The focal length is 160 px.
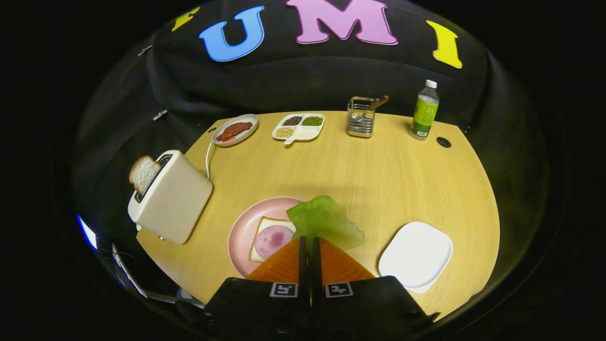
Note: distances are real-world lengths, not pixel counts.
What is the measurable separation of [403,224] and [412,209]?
0.145 ft

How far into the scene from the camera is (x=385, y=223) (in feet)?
0.863

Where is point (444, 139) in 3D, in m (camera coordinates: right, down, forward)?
(0.451, -0.123, 0.370)

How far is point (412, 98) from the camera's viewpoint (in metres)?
0.471

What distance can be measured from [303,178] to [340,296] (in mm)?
333

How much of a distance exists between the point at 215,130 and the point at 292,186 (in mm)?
597

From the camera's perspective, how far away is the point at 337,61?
0.447m

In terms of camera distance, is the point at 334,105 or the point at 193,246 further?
the point at 334,105

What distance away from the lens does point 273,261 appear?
98 millimetres

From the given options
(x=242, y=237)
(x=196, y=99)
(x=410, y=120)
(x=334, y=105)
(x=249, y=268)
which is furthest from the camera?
(x=196, y=99)

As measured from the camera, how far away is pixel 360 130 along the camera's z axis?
430mm

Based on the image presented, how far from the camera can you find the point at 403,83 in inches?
17.26

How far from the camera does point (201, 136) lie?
2.312 ft

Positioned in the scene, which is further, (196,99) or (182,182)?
(196,99)

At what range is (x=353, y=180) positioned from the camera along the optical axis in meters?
0.349

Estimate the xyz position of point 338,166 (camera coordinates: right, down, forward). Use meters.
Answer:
(0.086, -0.011, 0.385)

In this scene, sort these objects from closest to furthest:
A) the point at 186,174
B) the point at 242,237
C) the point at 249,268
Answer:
the point at 249,268 < the point at 242,237 < the point at 186,174

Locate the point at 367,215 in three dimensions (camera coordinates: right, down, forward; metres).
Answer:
(0.123, 0.099, 0.283)

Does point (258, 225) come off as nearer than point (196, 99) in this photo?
Yes

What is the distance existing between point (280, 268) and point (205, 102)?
0.951 m

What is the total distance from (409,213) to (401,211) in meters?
0.018

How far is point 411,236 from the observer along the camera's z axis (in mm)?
219

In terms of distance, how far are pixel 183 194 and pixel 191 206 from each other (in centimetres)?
4.3
